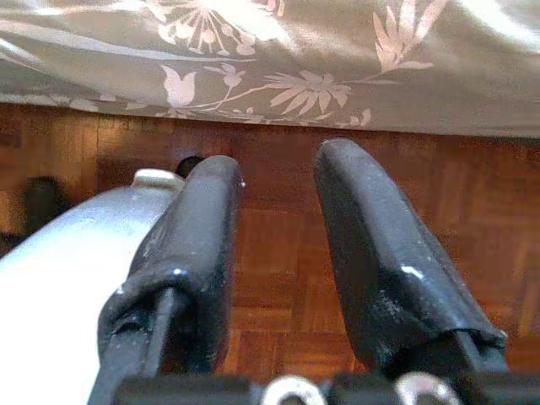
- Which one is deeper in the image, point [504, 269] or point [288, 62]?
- point [504, 269]
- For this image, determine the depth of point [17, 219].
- ~64.3 centimeters
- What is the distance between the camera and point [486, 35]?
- ~22.5 centimeters
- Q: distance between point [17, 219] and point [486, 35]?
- ~77.0 centimeters
